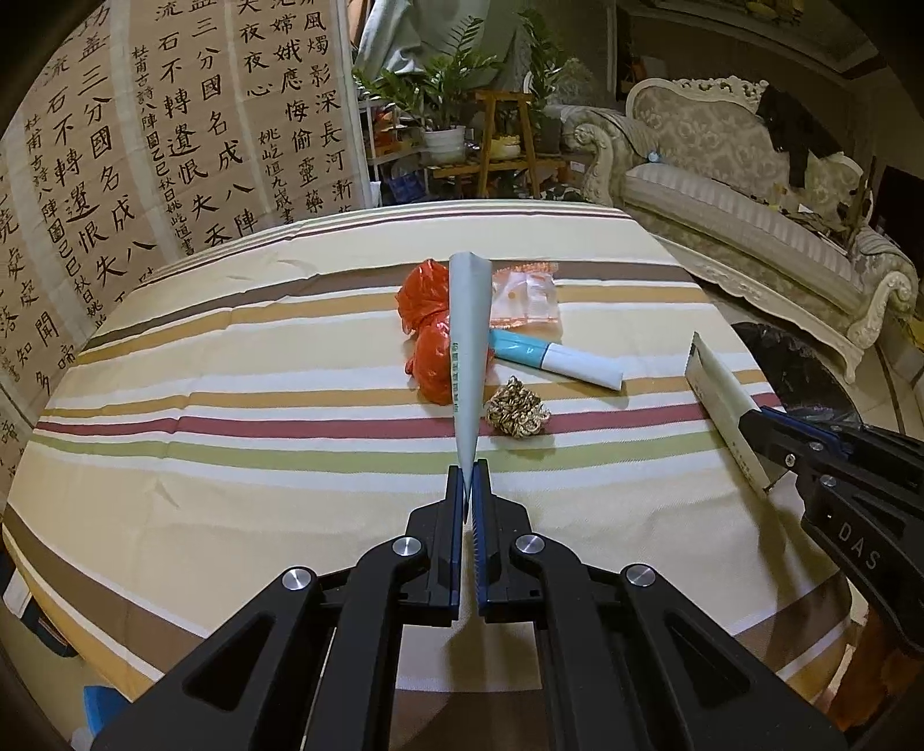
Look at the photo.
What's the spatial distance between the striped tablecloth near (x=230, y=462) and the small gold crumpled wad near (x=513, y=412) in millimetres? No need to be exact. Just the number.
155
What's the spatial distance between the grey carton near (x=471, y=341) and the pale carved sofa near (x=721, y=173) in millimetres? No need to be exact. Just the number.
2152
Confirm or deny: the small gold crumpled wad is wider than 16 millimeters. True or false?
true
Which of the grey carton and the orange plastic bag is the camera farther from?
orange plastic bag
